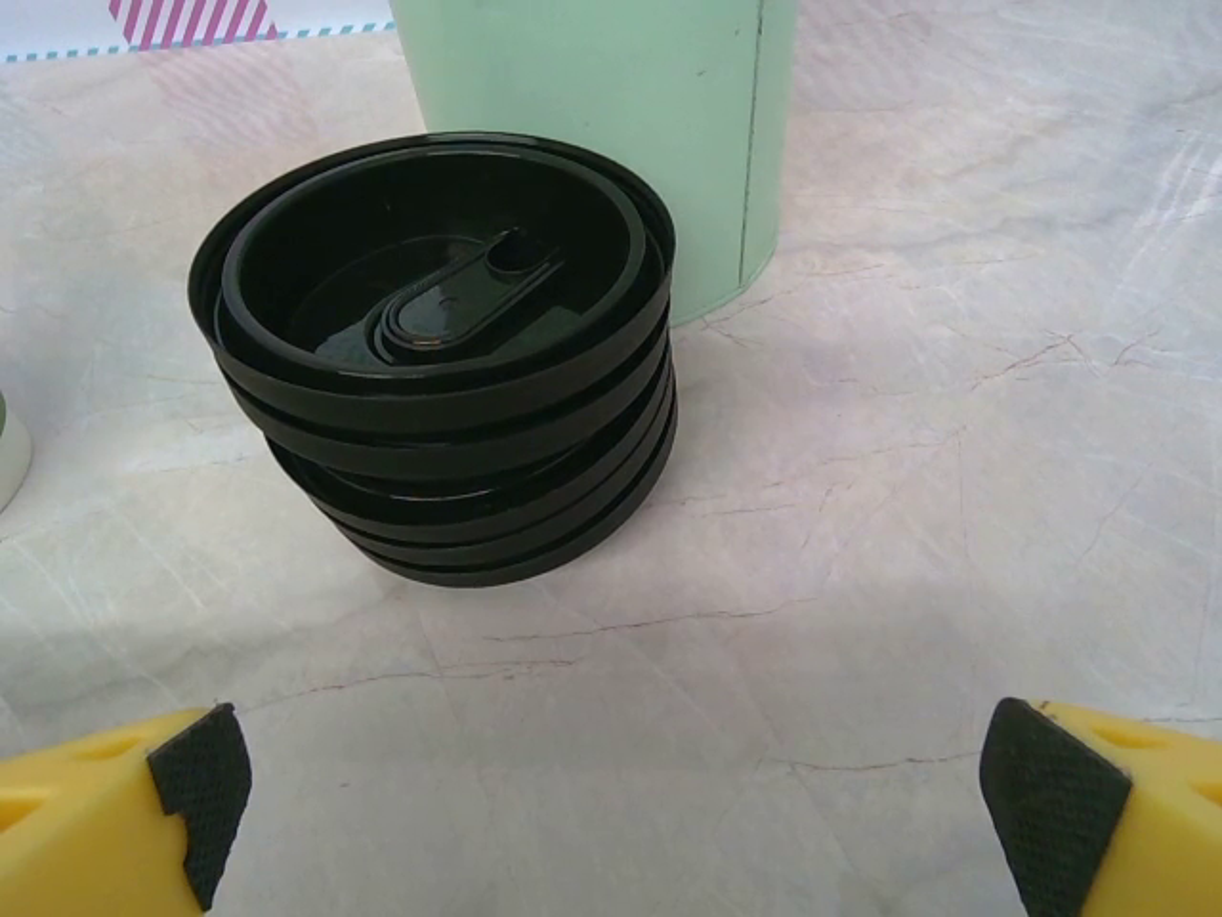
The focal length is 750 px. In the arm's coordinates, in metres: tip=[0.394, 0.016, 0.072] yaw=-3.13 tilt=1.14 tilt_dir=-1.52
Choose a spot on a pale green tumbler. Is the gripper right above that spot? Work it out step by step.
Pale green tumbler: at (673, 86)
Going straight down, the gripper lands at: (639, 850)
Offset right in the image ≈ 0.017 m
Offset up in the image ≈ 0.141 m
Image right, in the arm's axes = (cos(yaw), sin(yaw)) = (cos(-3.13), sin(-3.13)) = (-1.000, -0.012)
Image up, in the arm's axes = (-sin(yaw), cos(yaw)) = (0.012, -1.000)
Move = offset right · image right + offset up · image up = 0.017 · (-1.000, -0.012) + 0.141 · (0.012, -1.000) = (-0.015, -0.141) m
New position = tip + move = (0.394, 0.016) + (-0.015, -0.141) = (0.379, -0.125) m
Length of the move = √((-0.015)² + (-0.141)²) = 0.142 m
Lined up (within 0.02 m)? 0.142 ≥ 0.02, so no
